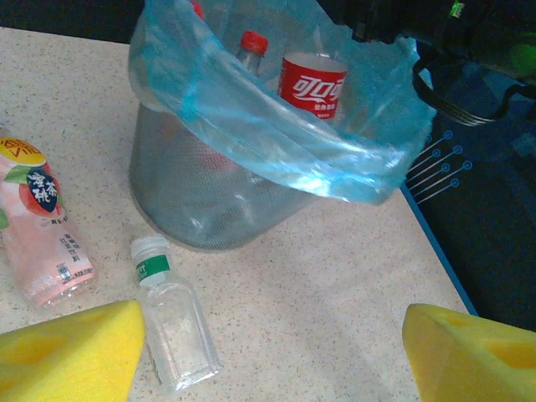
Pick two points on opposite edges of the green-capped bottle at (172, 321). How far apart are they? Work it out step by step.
Real size ≈ 15.9 cm
Endpoints: (144, 237), (193, 383)
Size in the image = √((193 − 144)² + (383 − 237)²) = 154 px
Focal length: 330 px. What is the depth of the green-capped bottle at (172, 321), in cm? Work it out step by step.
Depth = focal length × real size / size in the image = 330 × 15.9 / 154 = 34.1 cm
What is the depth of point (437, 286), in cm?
62.7
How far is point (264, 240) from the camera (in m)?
0.48
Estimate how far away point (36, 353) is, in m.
0.07
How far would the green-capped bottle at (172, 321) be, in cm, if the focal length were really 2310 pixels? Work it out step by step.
Depth = focal length × real size / size in the image = 2310 × 15.9 / 154 = 238.5 cm
